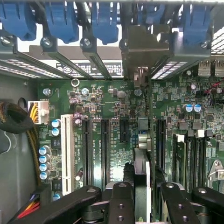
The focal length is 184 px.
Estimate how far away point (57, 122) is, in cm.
19.7
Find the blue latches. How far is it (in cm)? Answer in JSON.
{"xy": [104, 18], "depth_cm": 8.1}
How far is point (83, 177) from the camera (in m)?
0.206
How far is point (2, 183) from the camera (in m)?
0.156
